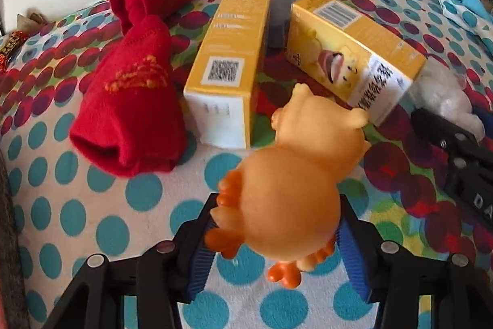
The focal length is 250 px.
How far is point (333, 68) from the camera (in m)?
0.15
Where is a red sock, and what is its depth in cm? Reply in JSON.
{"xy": [129, 125], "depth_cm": 8.6}
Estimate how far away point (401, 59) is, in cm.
12.2
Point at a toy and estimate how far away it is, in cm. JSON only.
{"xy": [277, 202], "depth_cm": 8.6}
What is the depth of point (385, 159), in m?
0.15
